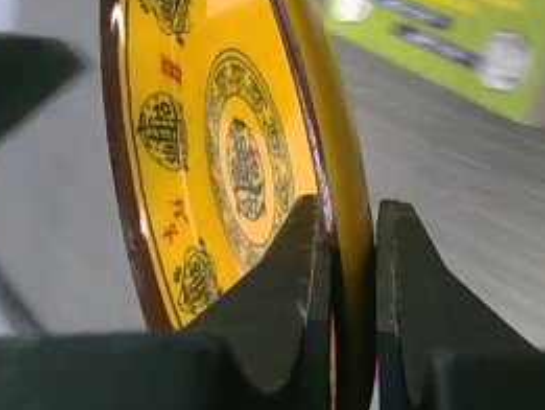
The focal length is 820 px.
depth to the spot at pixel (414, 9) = 32.2 cm
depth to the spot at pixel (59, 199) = 65.4 cm
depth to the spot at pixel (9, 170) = 73.8 cm
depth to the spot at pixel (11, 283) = 72.9 cm
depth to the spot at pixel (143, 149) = 23.6 cm
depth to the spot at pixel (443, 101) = 34.2 cm
